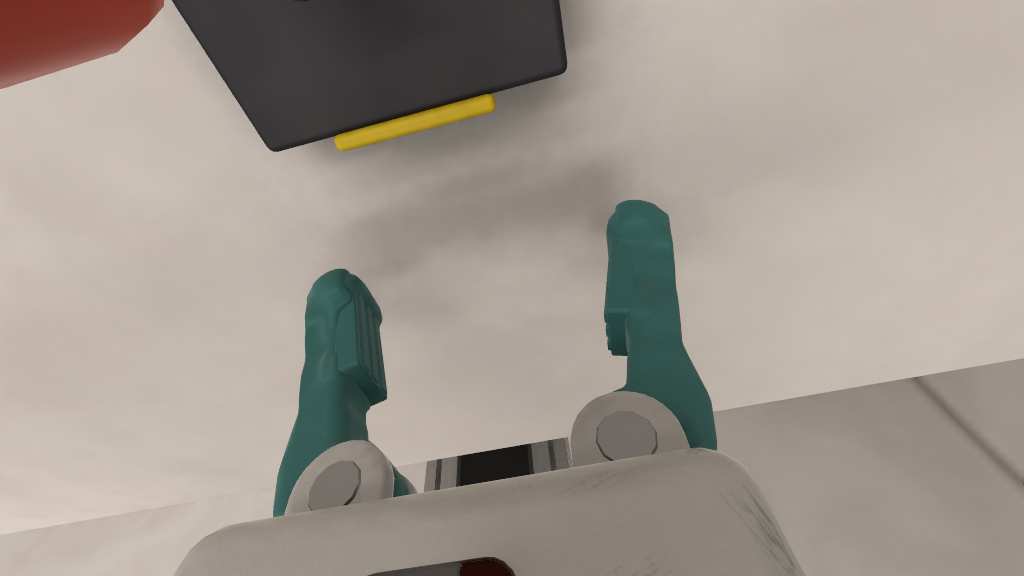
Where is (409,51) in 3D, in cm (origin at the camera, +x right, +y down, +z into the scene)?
(-2.2, -5.1, 8.6)

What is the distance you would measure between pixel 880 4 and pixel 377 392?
0.527 ft

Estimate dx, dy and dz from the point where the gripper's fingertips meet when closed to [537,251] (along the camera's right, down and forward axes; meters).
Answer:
(0.017, -0.006, 0.022)

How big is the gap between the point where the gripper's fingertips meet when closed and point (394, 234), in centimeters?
3.7

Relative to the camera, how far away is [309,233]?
13.5 cm

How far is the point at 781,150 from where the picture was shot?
12.5 centimetres

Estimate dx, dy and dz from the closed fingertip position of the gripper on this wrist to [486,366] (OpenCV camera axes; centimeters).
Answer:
(-0.4, 4.4, 6.3)

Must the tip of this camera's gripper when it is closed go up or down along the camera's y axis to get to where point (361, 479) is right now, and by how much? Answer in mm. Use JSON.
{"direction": "down", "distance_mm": 41}

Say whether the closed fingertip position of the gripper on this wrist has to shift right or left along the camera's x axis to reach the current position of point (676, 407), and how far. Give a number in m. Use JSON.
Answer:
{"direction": "right", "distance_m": 0.036}

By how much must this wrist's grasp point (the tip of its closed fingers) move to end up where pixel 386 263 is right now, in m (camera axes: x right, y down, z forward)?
(-0.038, -0.001, 0.022)

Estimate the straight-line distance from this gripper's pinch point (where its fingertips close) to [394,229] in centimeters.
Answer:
3.7

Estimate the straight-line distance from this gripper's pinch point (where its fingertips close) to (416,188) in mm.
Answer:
33

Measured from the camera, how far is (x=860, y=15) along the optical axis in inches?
4.03

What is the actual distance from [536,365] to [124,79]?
0.546ft

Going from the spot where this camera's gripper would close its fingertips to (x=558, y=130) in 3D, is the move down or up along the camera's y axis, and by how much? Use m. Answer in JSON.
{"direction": "up", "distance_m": 0.039}

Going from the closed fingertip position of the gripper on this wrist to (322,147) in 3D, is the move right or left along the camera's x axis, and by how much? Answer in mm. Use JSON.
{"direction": "left", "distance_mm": 48}

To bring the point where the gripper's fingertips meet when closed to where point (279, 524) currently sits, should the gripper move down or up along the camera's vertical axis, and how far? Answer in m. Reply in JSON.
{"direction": "down", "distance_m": 0.038}

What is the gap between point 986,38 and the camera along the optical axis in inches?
4.23

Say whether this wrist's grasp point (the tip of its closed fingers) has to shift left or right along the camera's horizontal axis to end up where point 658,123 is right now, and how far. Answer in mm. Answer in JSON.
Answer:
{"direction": "right", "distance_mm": 51}

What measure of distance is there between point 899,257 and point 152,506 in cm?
42.9
